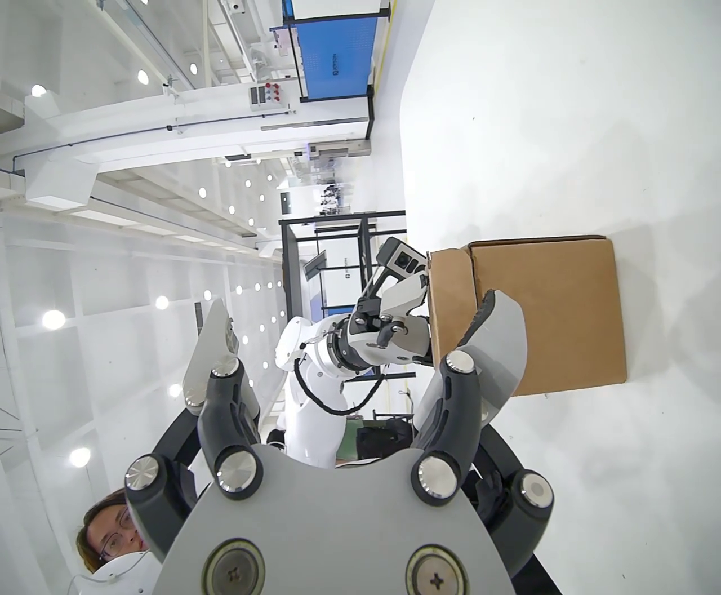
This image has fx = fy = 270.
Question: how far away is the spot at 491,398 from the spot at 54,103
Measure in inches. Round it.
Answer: 189

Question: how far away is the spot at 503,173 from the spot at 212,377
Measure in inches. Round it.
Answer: 11

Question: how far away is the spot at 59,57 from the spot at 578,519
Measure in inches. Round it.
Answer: 206

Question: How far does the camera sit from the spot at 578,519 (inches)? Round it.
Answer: 6

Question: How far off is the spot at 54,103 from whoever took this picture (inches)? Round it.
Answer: 111

